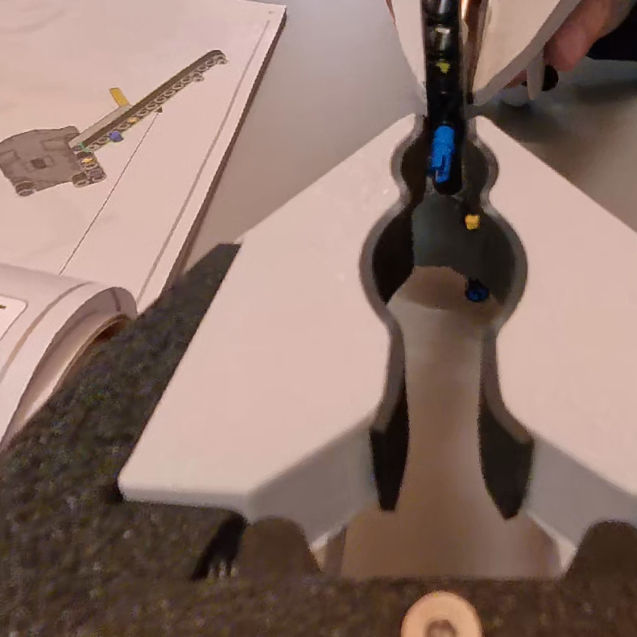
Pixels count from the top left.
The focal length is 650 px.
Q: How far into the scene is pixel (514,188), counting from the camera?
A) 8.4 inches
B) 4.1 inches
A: B
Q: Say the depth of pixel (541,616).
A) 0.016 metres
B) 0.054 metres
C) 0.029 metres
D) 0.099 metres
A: B
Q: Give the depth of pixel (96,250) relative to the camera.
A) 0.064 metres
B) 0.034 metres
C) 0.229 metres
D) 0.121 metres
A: C
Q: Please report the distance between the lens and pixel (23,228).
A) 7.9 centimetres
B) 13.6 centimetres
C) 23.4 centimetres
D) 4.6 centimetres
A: C
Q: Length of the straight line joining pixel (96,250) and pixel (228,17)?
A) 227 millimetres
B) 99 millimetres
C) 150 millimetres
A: C
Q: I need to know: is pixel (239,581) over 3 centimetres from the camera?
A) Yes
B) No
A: A
